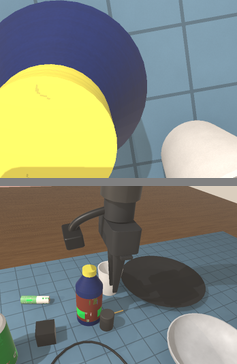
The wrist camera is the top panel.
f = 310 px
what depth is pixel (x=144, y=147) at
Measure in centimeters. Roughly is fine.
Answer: The camera is 23cm from pixel (x=144, y=147).
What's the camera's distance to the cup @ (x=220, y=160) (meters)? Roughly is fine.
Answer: Estimated at 0.16m.
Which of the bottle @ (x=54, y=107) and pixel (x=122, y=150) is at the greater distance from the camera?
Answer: The more distant is pixel (x=122, y=150).
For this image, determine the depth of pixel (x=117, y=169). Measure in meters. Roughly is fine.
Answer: Pixel (x=117, y=169) sits about 0.23m away.
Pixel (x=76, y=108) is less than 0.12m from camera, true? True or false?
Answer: true
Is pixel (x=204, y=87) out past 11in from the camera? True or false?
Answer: false
